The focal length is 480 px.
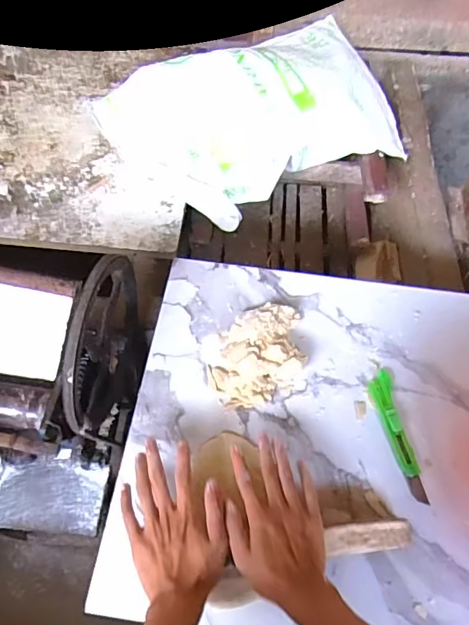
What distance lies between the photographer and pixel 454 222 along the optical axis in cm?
109.0

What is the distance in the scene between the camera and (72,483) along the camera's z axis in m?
0.81

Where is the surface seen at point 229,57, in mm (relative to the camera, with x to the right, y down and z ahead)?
(-12, -582, 1086)

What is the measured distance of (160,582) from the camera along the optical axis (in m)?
0.49

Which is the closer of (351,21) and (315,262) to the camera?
(315,262)

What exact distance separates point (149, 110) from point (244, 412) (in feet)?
2.63

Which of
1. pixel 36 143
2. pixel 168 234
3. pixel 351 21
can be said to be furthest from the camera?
pixel 351 21

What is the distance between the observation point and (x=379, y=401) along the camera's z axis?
25.59 inches

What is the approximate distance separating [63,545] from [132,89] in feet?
3.90

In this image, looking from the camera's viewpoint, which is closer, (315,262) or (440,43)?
(315,262)

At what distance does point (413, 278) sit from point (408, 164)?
0.32 m

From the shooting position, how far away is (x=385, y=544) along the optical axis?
55.0cm

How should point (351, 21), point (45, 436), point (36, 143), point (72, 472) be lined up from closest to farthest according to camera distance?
point (45, 436), point (72, 472), point (36, 143), point (351, 21)

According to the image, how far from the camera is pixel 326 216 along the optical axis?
1364 mm

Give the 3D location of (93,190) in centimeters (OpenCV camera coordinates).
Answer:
(-33.5, -29.0, 113.4)

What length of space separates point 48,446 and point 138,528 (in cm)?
18.0

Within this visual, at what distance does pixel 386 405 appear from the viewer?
2.118ft

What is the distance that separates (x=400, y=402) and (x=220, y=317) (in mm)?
284

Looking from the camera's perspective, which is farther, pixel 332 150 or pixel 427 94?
pixel 427 94

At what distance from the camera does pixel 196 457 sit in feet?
2.01

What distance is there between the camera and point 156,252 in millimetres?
1061

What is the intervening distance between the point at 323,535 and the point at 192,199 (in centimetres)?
78.1

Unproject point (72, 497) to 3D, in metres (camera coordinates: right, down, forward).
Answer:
(-0.271, 0.310, 0.797)
